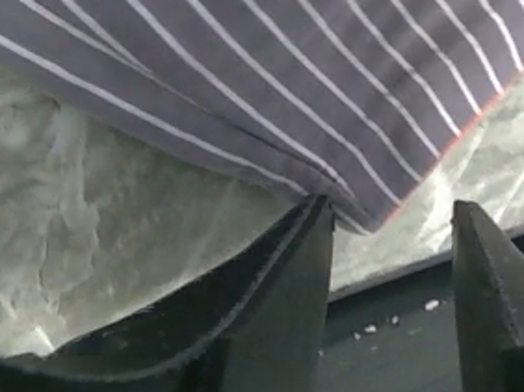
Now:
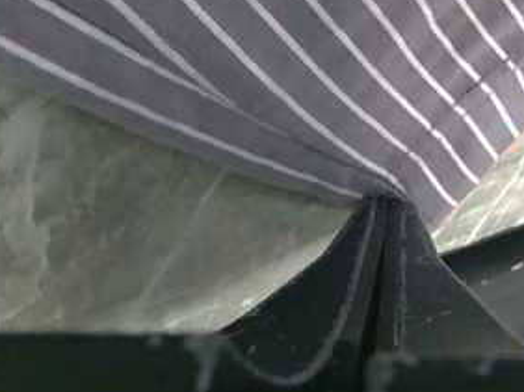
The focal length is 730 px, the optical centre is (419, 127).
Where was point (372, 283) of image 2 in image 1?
on the gripper
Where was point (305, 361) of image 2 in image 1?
on the gripper
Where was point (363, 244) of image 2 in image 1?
on the gripper
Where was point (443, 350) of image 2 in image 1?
on the gripper
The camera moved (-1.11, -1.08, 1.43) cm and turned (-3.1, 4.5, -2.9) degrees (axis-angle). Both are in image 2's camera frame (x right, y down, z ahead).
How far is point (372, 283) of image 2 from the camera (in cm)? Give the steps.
Same point in image 1: it moves with the camera, so can't triangulate
Depth ≈ 9.7 cm
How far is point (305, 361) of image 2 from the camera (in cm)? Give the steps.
Same point in image 1: it moves with the camera, so can't triangulate
Depth ≈ 6.9 cm
